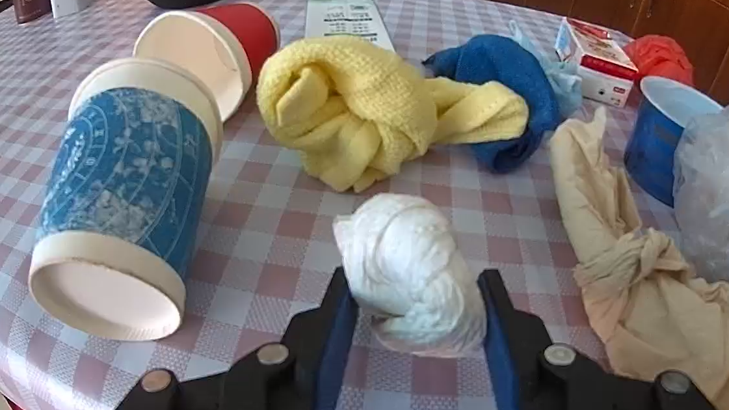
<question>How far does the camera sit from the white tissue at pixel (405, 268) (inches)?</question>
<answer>3.7in</answer>
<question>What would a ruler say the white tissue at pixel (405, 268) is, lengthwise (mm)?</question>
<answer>48mm</answer>
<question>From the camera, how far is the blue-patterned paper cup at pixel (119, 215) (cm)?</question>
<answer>8.6cm</answer>
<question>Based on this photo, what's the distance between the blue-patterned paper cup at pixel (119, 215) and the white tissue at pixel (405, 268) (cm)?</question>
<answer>7.9cm</answer>
